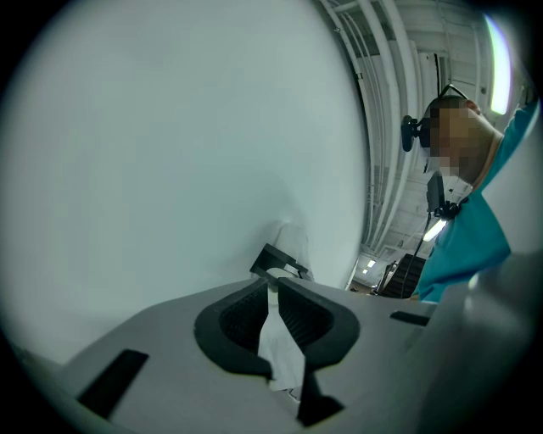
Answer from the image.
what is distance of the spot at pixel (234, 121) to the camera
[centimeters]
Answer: 21.0
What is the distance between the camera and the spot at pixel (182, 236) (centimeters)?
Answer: 19.6
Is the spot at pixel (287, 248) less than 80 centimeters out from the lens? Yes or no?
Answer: yes
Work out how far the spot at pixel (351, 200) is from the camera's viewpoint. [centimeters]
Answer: 104.3
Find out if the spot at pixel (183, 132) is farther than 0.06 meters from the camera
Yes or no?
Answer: yes
